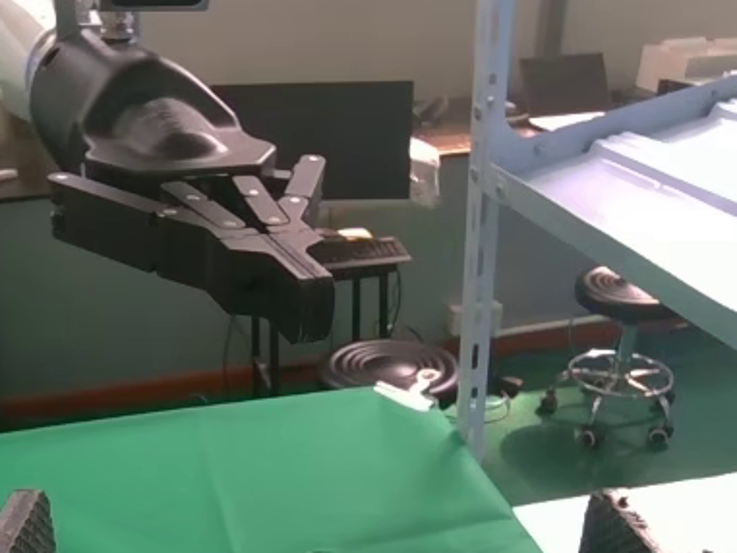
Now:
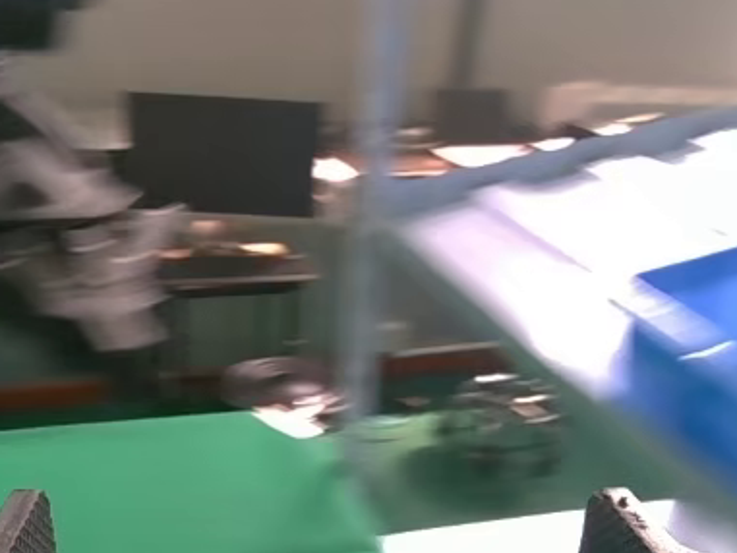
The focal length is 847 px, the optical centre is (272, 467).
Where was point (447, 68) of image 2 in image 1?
[537, 36]
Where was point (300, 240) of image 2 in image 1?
[392, 225]
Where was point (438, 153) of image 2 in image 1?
[533, 122]
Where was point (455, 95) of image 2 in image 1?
[545, 64]
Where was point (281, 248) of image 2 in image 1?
[370, 234]
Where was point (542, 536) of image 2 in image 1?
[675, 503]
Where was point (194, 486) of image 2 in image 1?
[314, 462]
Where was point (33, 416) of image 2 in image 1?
[135, 412]
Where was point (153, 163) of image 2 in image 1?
hidden
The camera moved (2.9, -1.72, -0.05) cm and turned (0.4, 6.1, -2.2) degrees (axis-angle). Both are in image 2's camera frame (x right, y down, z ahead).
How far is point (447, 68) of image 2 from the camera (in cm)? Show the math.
Match in image 1: (537, 36)
Lens distortion: small
Without the rotation = (537, 36) rotated by (-0.4, -6.1, 2.2) degrees = (456, 64)
Shift in x = 456 - 447 = 9 px, too small to triangulate
Depth by eye ≈ 268.9 cm
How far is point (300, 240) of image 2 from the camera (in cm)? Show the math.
Match in image 1: (392, 225)
Lens distortion: small
Without the rotation = (392, 225) rotated by (-0.4, -6.1, 2.2) degrees = (310, 237)
Shift in x = 310 - 300 = 10 px
Pixels from centre = 310 - 272 = 38 px
Depth = (focal length · move right - pixels from centre · move ahead) / shift = (847 · 2.9 - 38 · (-0.05)) / 10 = (2456.3 - (-1.9)) / 10 = 2458.2 / 10 = 245.8 cm
